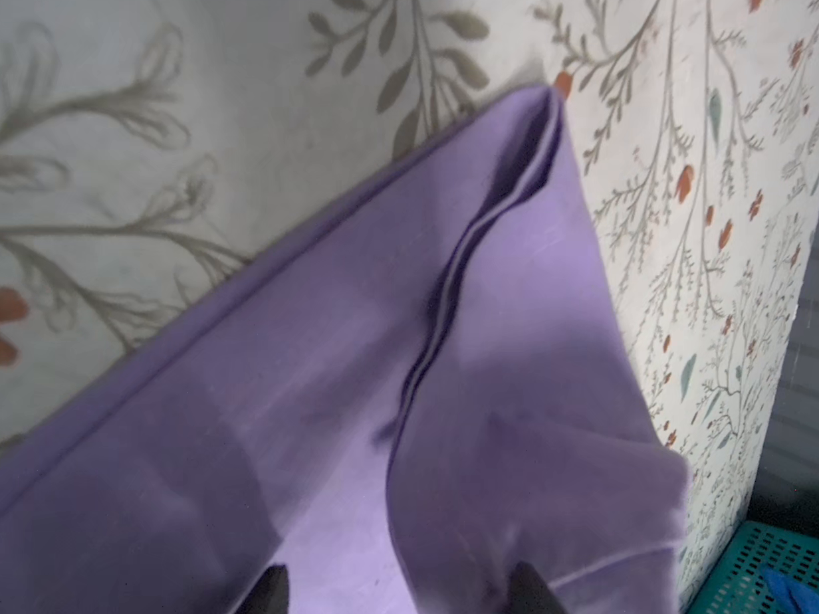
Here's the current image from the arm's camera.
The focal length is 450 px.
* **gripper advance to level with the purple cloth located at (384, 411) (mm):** 35
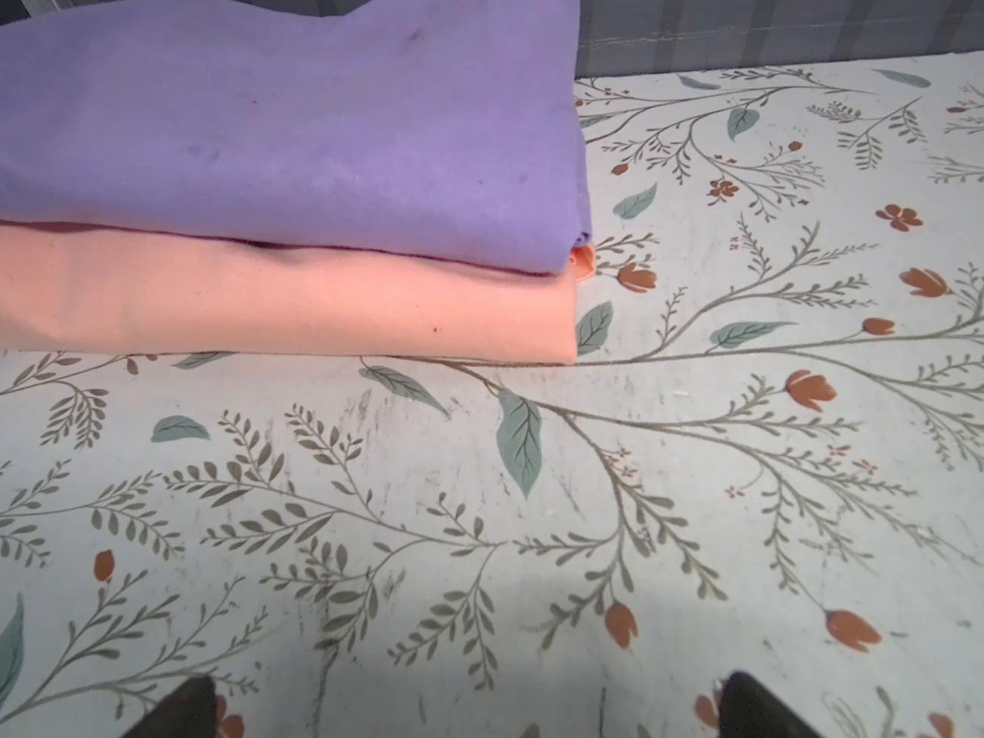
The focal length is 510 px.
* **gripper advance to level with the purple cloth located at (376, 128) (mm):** 122
